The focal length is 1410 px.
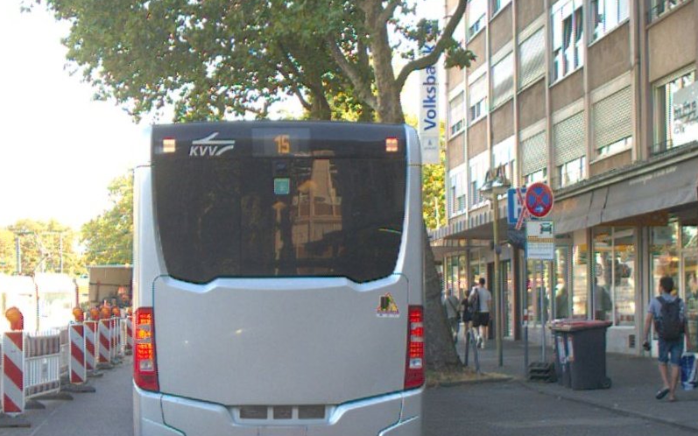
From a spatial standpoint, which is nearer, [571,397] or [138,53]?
[571,397]

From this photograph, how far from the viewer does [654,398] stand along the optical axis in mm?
20408

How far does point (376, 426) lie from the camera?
38.3 ft

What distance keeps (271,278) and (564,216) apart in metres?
19.0

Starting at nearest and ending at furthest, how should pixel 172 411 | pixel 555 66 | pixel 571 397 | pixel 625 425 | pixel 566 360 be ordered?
pixel 172 411 → pixel 625 425 → pixel 571 397 → pixel 566 360 → pixel 555 66

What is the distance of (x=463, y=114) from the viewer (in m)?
51.7

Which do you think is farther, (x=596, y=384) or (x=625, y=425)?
(x=596, y=384)

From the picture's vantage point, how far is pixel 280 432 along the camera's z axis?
1151cm

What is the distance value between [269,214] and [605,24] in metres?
24.9

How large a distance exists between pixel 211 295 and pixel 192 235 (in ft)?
1.64

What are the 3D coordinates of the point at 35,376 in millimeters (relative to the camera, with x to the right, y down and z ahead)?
(-4835, 2321, 21414)

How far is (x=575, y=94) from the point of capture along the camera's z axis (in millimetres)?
37521

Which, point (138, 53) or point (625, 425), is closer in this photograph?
point (625, 425)

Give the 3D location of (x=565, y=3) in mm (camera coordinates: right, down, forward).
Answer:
(5693, -5384, 38566)

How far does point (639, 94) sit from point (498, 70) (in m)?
14.3

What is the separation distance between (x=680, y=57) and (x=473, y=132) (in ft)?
67.1

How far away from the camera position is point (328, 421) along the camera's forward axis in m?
11.6

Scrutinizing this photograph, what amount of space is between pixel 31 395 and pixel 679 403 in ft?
30.6

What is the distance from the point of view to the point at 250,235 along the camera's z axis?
1160 centimetres

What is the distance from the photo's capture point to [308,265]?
1163cm

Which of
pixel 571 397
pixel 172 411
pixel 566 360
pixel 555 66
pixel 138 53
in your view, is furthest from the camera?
pixel 555 66

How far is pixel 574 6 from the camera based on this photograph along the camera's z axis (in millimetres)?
37685

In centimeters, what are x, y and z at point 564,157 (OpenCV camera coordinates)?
(572, -152, 3871)
